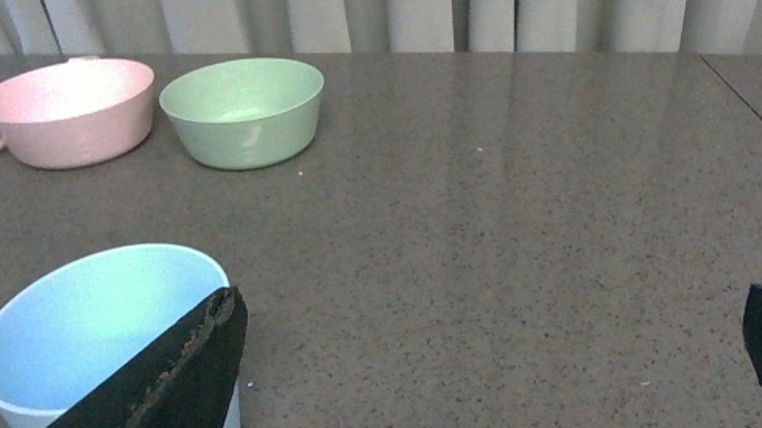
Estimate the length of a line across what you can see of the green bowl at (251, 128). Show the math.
True size ≈ 10.0 cm
Edges: (173, 125), (317, 101)
Apparent size = √((317 − 173)² + (125 − 101)²) = 146 px
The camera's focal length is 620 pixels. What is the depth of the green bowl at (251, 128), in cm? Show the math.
Depth = focal length × true size ÷ apparent size = 620 × 10.0 ÷ 146 = 42.5 cm
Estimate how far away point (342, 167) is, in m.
0.446
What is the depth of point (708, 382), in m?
0.279
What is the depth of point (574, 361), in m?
0.290
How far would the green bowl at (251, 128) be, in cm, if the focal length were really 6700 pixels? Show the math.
Depth = focal length × true size ÷ apparent size = 6700 × 10.0 ÷ 146 = 458.9 cm
